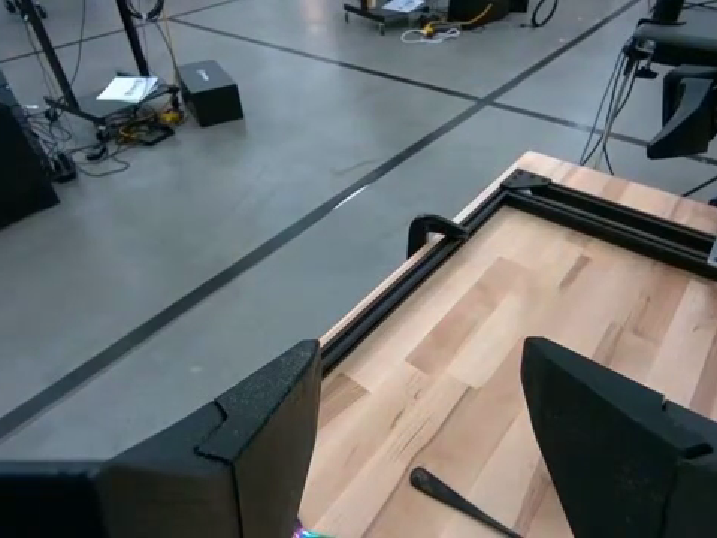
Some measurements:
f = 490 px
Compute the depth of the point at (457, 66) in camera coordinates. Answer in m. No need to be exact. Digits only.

3.64

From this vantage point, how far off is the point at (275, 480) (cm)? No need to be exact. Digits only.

7

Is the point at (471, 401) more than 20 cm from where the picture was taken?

yep

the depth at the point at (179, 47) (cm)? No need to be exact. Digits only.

427

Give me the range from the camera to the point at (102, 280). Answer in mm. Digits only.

2023

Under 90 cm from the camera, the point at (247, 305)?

nope

